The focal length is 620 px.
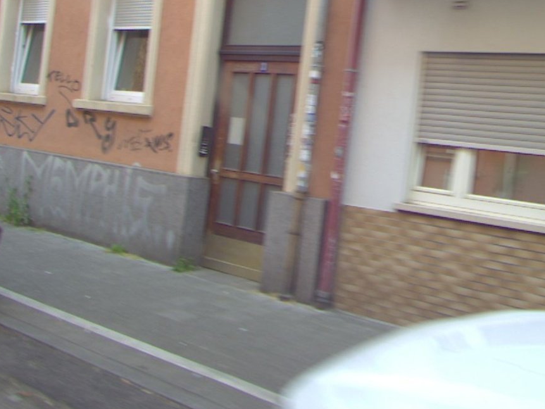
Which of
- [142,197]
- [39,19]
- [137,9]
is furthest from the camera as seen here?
[39,19]

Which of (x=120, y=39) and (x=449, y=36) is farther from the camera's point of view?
(x=120, y=39)

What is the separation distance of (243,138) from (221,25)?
53.5 inches

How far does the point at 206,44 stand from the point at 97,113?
6.68 feet

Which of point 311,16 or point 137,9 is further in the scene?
point 137,9

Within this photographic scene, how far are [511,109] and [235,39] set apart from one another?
357 cm

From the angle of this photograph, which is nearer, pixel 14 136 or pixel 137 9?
pixel 137 9

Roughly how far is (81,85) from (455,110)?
5428 mm

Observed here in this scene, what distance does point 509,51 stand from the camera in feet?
16.5

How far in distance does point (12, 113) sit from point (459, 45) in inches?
278

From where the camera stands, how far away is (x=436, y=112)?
218 inches

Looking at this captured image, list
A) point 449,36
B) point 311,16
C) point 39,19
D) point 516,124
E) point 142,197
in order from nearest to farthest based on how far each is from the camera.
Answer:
point 516,124 → point 449,36 → point 311,16 → point 142,197 → point 39,19

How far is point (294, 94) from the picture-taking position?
681 centimetres

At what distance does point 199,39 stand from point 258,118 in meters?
1.13

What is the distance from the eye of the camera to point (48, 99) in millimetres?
9327

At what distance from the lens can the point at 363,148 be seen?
5.99 metres

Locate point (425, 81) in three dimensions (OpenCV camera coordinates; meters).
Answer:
(1.41, -1.10, 5.60)

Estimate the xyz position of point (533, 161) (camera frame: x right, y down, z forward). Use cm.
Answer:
(229, -36, 520)

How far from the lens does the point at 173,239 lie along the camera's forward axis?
736 centimetres

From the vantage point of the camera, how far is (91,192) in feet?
27.6

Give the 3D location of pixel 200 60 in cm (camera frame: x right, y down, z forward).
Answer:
(-81, -162, 743)

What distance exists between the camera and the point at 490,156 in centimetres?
551

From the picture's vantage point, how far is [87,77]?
8816mm
